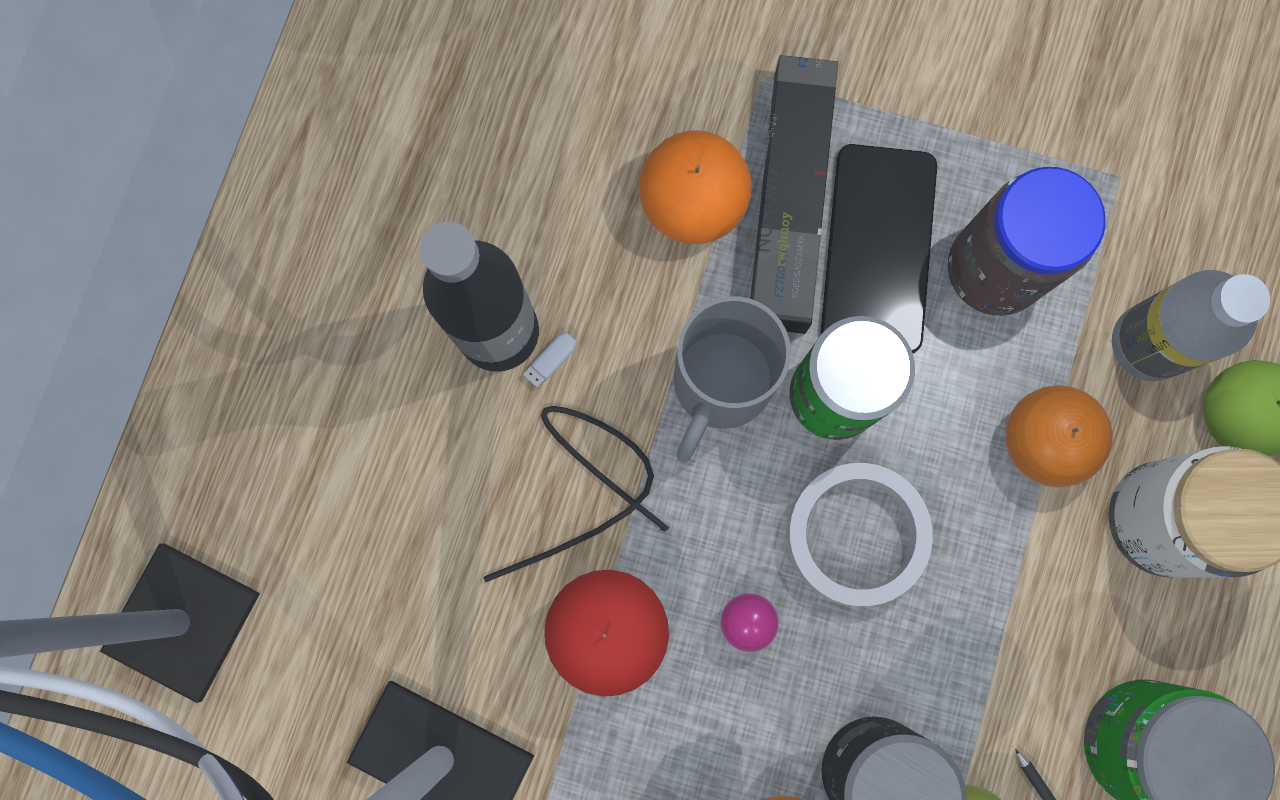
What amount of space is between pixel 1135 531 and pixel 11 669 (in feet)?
2.212

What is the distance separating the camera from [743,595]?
86.0 cm

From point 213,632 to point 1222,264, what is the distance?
0.765 m

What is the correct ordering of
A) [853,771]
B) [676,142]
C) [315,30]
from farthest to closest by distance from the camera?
1. [315,30]
2. [676,142]
3. [853,771]

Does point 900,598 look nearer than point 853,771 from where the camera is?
No

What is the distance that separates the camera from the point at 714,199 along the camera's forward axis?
856mm

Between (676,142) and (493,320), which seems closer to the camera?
(493,320)

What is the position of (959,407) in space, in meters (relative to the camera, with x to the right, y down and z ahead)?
(0.229, 0.005, 0.904)

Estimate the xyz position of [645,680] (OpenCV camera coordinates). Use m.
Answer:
(0.004, 0.185, 0.830)

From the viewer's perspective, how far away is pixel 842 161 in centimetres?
92.1

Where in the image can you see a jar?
(1200, 514)

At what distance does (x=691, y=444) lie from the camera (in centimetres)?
81.1

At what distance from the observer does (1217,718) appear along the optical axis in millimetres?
772

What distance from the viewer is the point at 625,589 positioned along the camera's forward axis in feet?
2.699

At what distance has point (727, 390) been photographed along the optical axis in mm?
902

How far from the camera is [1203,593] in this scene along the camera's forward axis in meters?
0.885

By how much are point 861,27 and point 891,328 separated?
28.1 cm

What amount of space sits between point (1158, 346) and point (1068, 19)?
0.893 ft

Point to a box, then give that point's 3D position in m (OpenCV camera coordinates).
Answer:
(794, 189), at (0.109, -0.148, 0.888)
